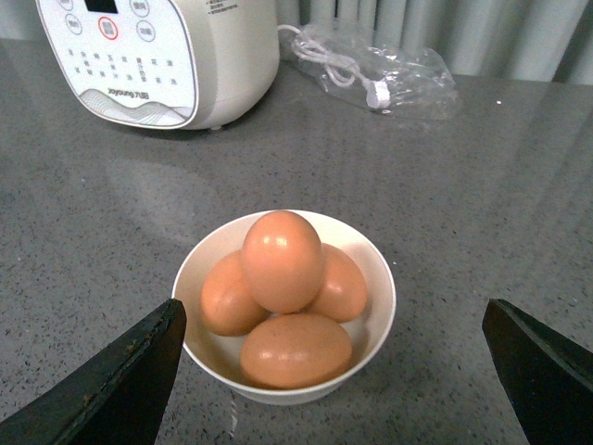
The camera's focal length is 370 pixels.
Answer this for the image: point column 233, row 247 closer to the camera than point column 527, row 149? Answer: Yes
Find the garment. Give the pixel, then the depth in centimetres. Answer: No garment in view
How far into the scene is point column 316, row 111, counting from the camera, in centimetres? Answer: 44.7
